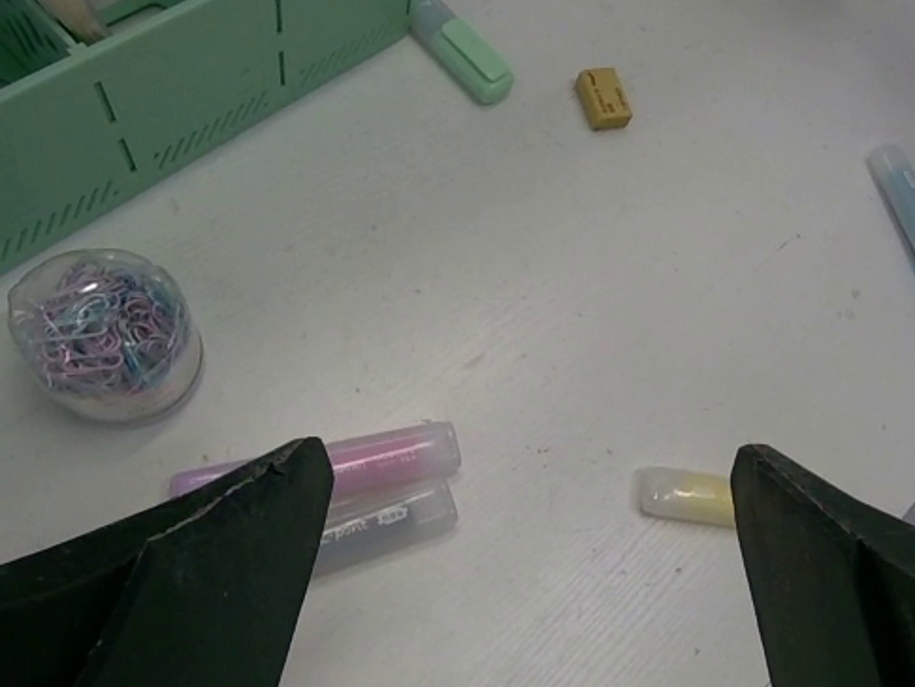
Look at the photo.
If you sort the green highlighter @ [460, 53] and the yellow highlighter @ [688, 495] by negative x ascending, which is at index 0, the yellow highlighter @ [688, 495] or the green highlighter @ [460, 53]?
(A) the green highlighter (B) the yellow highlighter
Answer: B
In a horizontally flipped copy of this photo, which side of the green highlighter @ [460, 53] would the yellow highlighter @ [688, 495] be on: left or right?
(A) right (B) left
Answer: B
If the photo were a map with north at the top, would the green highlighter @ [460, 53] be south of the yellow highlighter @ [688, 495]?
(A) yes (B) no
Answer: B
